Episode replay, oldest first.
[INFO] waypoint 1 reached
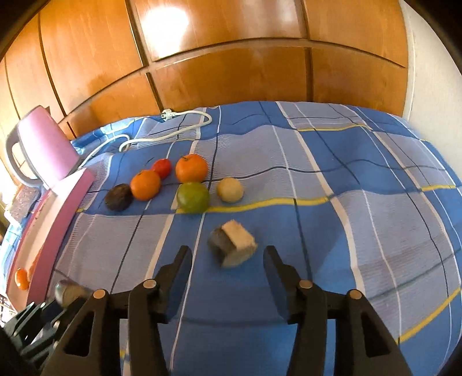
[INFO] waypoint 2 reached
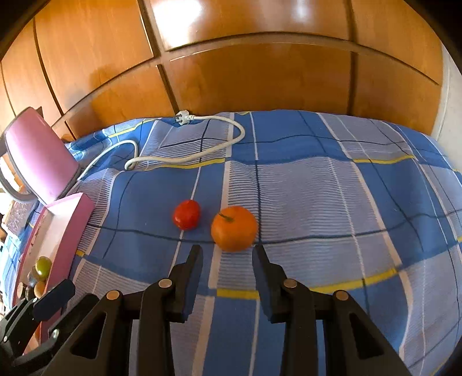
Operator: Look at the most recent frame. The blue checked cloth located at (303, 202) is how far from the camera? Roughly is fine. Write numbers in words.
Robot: seventeen centimetres
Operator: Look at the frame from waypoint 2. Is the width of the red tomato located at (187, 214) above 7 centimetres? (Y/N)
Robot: N
